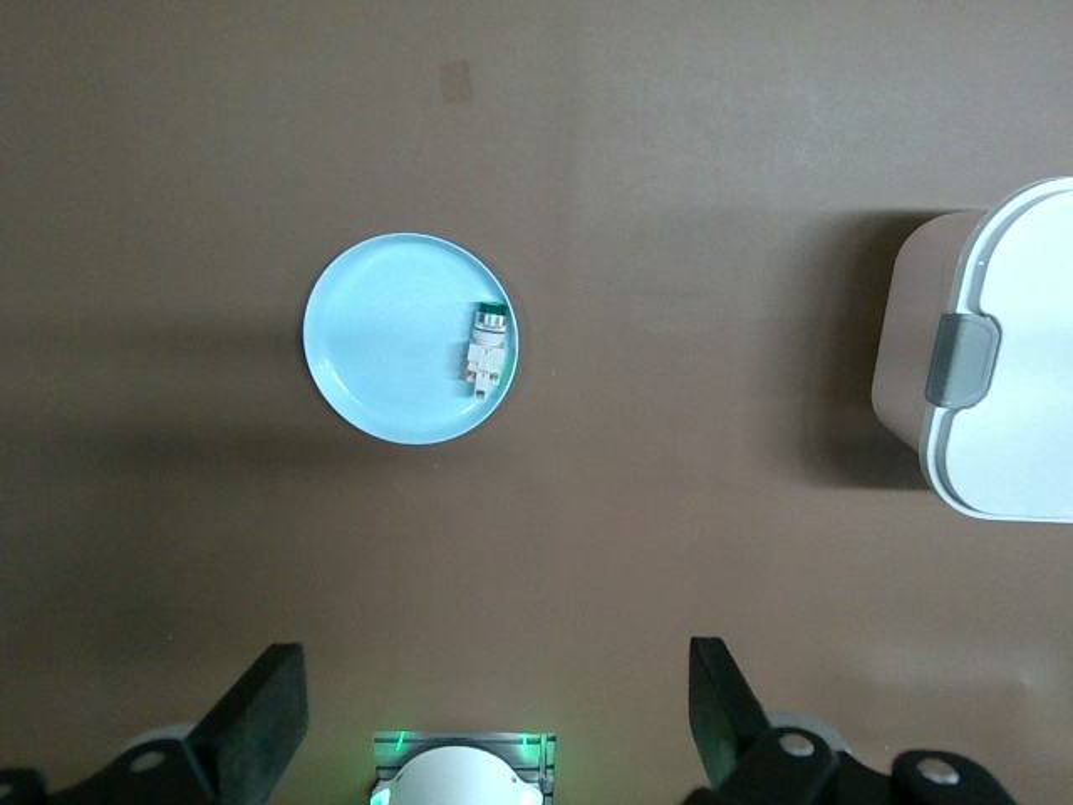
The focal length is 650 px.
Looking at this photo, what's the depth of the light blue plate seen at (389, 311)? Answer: Somewhere near 22.3 in.
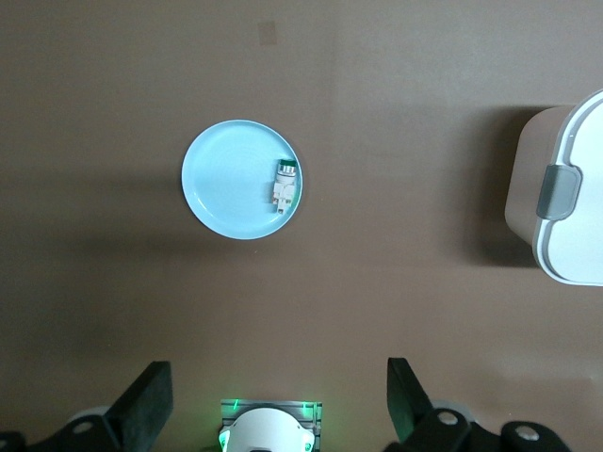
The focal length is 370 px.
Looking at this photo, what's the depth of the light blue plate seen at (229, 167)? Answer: Somewhere near 22.3 in.
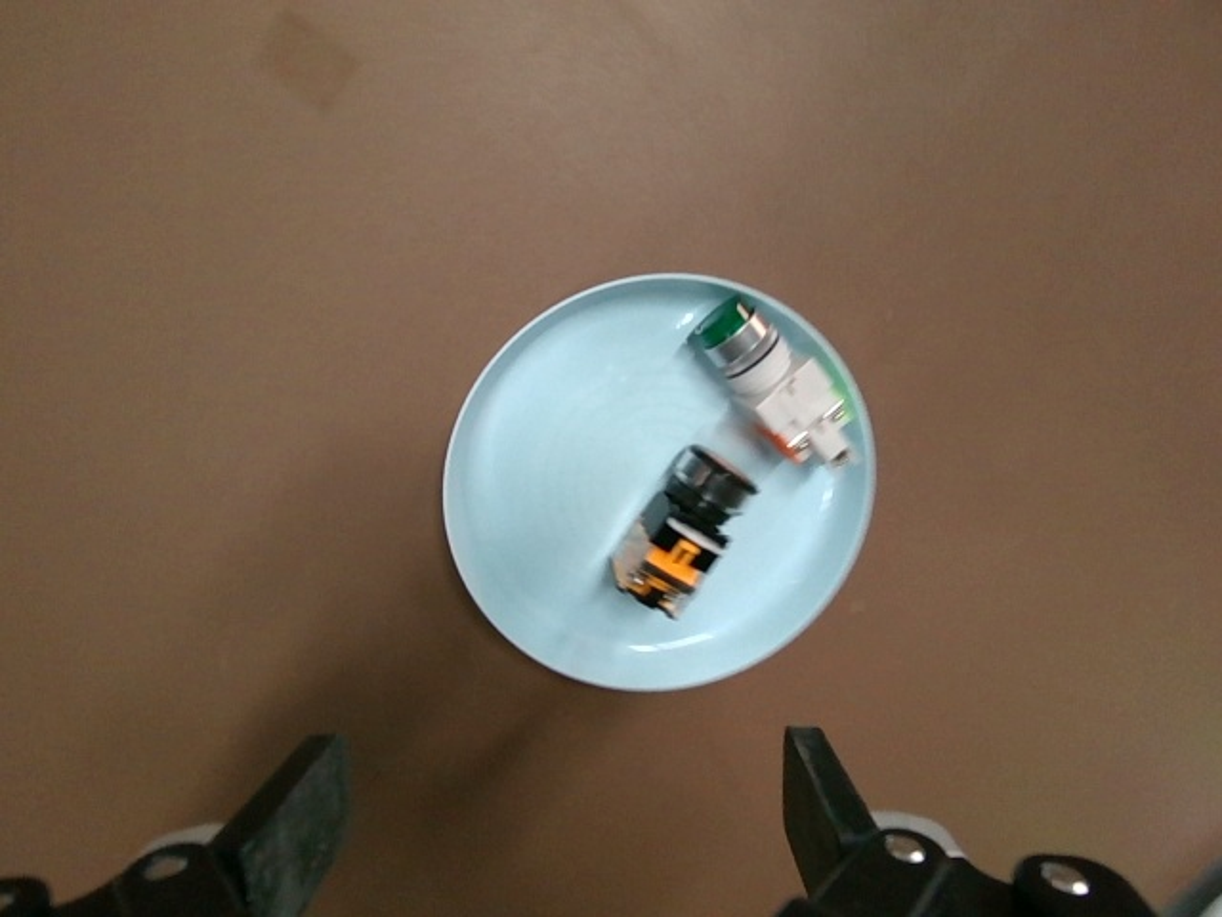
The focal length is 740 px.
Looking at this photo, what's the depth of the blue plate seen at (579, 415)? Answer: Somewhere near 12.4 in.
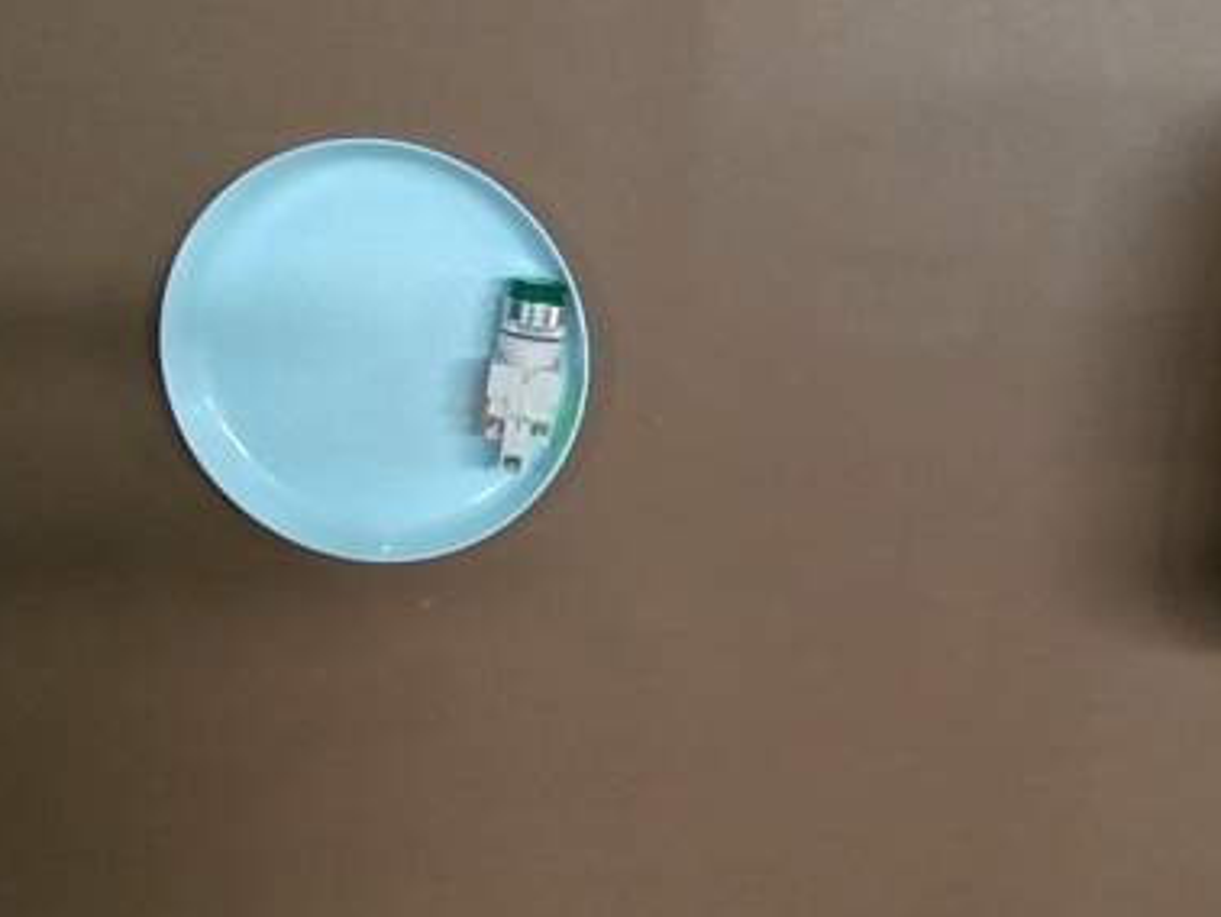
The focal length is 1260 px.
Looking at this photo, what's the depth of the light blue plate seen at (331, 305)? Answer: Somewhere near 21.5 in.
